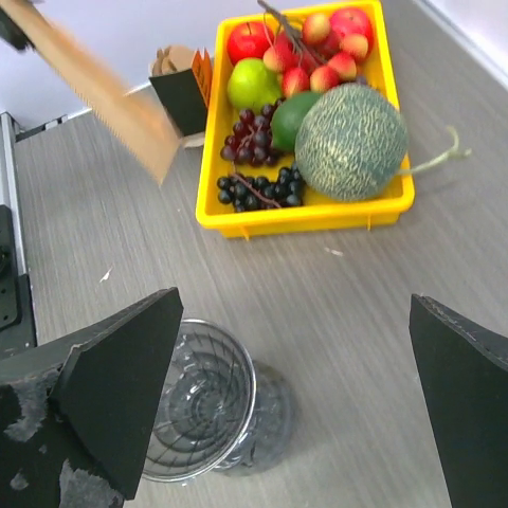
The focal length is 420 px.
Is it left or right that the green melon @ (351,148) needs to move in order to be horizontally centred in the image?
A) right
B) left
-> B) left
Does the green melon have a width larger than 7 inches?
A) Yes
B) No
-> B) No
